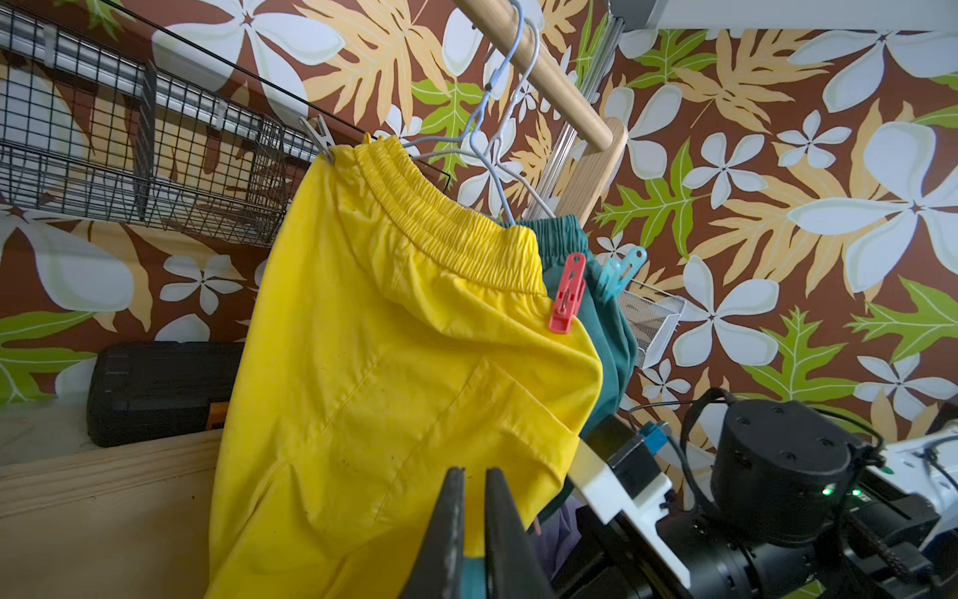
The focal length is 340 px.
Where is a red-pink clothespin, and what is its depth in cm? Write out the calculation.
Pixel: (567, 293)
Opposite edges: (558, 333), (582, 253)
Size in the image = √((582 - 558)² + (333 - 253)²) = 84 px
Real size ≈ 5.8 cm
Depth = focal length × real size / size in the image = 340 × 5.8 / 84 = 23.5 cm
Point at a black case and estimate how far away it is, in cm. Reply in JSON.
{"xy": [155, 389], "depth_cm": 41.7}
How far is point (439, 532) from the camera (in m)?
0.070
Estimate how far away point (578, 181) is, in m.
0.477
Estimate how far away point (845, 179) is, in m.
0.583
